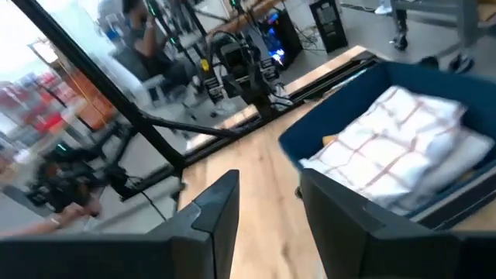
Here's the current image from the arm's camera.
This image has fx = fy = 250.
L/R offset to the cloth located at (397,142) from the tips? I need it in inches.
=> right by 9.8 in
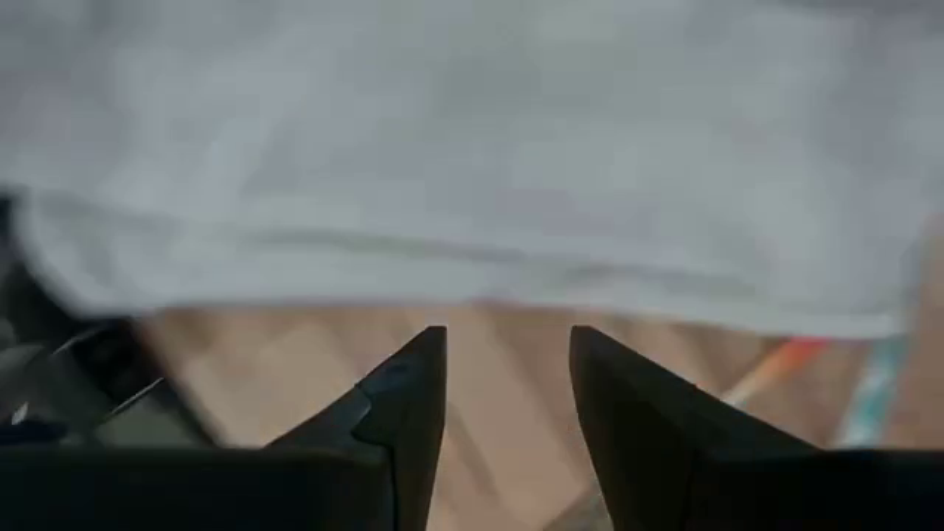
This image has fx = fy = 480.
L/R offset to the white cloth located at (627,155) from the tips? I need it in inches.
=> right by 2.8 in
